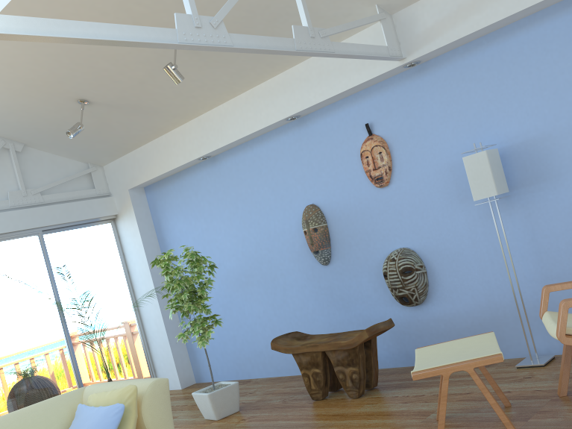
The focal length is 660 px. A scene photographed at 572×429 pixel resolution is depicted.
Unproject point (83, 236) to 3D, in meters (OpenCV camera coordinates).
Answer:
(-2.15, 0.23, 7.09)

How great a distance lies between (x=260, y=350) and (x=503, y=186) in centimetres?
304

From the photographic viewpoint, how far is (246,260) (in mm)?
6322

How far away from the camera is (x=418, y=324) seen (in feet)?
16.7

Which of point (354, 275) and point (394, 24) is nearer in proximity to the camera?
point (394, 24)

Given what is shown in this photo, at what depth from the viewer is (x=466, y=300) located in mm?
4789

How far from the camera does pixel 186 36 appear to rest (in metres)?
3.24

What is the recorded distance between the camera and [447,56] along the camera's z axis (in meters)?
4.63

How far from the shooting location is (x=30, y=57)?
5227 millimetres

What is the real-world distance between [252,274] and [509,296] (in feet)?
8.40

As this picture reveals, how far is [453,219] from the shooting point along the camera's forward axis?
4.77 metres

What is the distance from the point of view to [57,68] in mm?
5385

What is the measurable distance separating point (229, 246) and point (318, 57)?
7.08 ft

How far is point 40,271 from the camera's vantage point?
661 centimetres

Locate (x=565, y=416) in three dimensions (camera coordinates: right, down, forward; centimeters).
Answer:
(140, 101, 322)

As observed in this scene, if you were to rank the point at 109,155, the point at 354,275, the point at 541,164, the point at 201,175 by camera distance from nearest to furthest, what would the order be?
the point at 541,164, the point at 354,275, the point at 201,175, the point at 109,155

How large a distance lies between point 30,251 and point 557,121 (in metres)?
4.97

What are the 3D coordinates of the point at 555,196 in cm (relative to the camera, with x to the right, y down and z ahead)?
(175, -12, 425)

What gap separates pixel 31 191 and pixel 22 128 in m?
0.65

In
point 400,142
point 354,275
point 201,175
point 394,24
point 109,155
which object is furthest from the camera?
point 109,155

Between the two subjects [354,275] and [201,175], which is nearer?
[354,275]

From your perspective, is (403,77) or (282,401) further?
(282,401)

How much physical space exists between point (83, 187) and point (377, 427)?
4572 millimetres
